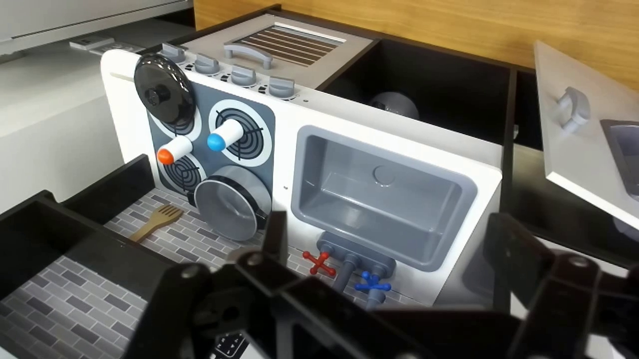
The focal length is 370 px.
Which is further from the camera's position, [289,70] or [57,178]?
[57,178]

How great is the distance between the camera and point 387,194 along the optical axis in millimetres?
616

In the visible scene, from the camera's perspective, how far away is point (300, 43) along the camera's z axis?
0.804 m

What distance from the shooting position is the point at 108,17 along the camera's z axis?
3.306 ft

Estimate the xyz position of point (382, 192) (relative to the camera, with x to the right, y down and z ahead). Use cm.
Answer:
(10.7, 1.9, 61.7)

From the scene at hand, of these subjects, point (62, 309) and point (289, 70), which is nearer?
point (62, 309)

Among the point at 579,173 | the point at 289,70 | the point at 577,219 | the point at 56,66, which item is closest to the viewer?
the point at 579,173

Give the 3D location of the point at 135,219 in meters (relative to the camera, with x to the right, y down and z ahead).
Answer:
(-0.350, 0.072, 0.697)

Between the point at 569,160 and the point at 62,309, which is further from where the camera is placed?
the point at 62,309

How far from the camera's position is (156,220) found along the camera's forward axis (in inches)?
27.19

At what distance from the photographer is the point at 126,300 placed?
562 millimetres

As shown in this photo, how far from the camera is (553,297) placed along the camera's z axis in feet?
0.299

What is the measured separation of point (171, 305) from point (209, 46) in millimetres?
707

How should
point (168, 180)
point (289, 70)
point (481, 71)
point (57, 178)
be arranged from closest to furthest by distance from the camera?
1. point (289, 70)
2. point (168, 180)
3. point (481, 71)
4. point (57, 178)

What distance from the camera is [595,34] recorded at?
0.737m

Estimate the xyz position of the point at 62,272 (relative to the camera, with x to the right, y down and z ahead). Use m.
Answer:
(-0.410, 0.147, 0.586)

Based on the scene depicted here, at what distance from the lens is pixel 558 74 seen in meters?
0.586

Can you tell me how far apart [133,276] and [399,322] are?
0.550m

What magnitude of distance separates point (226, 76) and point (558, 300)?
59.6cm

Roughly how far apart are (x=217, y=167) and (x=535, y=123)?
54.9 centimetres

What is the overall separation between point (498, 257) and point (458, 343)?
76mm

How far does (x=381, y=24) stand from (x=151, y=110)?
0.585 metres

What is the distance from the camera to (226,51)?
26.33 inches
